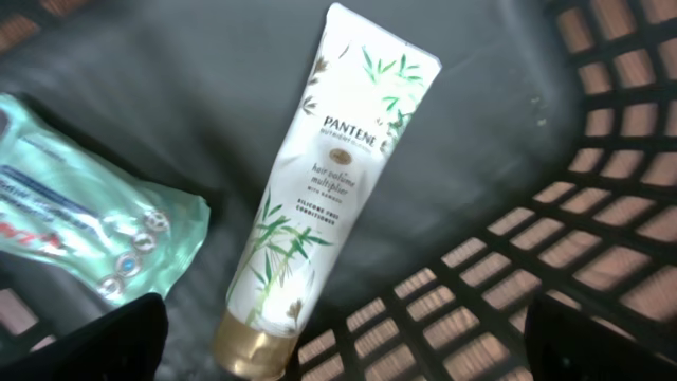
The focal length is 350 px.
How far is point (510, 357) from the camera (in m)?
0.137
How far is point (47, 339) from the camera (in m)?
0.194
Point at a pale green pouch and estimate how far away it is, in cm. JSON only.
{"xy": [92, 221], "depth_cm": 18.3}
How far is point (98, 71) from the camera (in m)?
0.195
